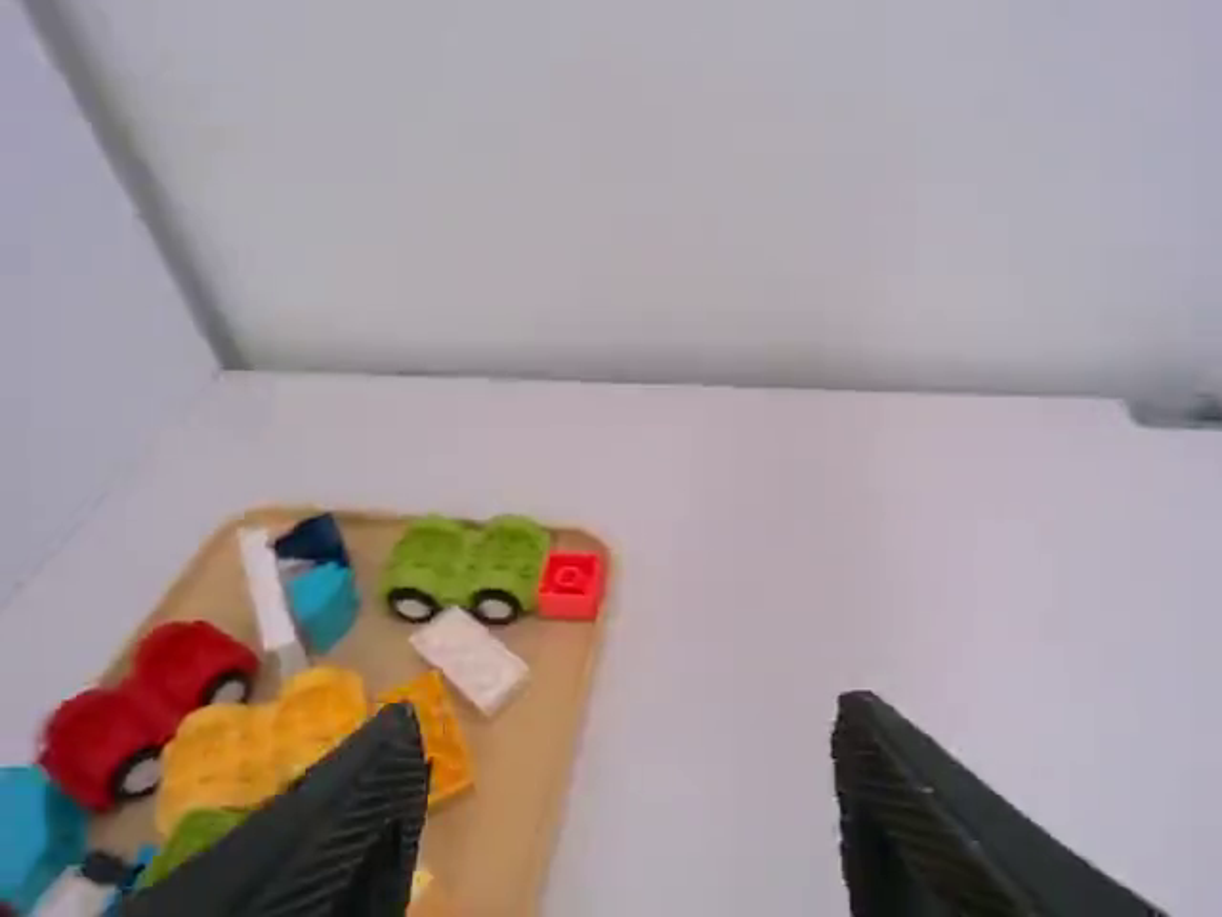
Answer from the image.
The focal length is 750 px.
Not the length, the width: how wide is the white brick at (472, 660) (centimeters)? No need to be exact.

Probably around 3 centimeters.

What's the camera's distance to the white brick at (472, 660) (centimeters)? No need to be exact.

39 centimeters or so.

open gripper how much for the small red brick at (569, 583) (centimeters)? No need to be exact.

Around 4 centimeters across.

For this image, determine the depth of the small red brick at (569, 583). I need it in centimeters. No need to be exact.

Estimated at 42 centimeters.

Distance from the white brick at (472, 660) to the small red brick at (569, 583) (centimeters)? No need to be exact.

approx 7 centimeters

